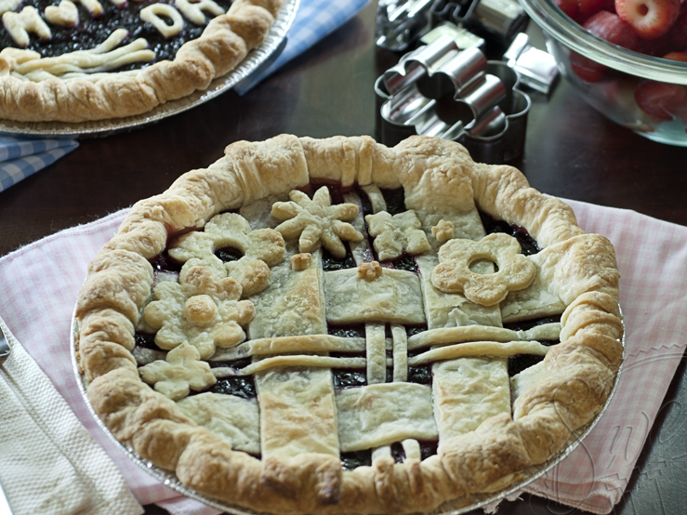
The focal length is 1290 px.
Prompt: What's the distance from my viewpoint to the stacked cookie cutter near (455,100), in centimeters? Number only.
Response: 71.0

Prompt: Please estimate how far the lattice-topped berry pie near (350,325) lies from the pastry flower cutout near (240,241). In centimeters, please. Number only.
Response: 6.8

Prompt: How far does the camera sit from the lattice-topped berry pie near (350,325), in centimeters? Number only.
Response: 58.0

